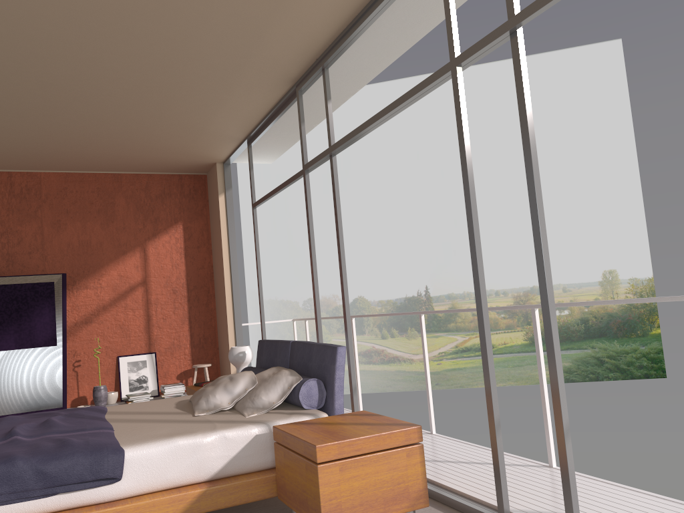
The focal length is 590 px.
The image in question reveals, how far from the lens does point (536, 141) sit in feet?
75.2

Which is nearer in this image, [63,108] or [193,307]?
[63,108]

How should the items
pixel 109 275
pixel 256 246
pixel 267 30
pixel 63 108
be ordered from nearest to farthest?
pixel 267 30, pixel 63 108, pixel 256 246, pixel 109 275

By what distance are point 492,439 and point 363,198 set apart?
71.6 feet

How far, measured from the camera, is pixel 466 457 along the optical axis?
4062 millimetres

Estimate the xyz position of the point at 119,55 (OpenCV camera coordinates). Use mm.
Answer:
(-1642, -1480, 4367)

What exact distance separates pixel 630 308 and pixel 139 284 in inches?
763

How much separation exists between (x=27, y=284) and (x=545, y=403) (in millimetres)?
5704

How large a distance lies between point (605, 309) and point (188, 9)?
2135 centimetres

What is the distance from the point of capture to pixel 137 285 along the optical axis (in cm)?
755

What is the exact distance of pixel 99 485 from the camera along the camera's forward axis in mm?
2900

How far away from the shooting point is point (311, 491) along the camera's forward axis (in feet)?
8.96

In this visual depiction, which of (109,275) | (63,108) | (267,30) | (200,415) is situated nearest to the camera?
(200,415)

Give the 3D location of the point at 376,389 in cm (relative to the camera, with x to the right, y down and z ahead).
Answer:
(139, 535, 2392)

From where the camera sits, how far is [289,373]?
382 centimetres

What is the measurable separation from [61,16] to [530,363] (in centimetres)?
2147

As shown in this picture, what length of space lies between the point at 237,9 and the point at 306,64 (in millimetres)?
1025

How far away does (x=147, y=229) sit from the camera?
25.2ft

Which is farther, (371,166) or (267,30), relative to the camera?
(371,166)

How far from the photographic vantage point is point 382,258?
24.2 meters

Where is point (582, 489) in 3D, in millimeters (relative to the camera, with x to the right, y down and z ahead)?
(1311, 1267, 3225)

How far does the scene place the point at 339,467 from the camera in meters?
2.69

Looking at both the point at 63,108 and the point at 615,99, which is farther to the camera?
the point at 615,99
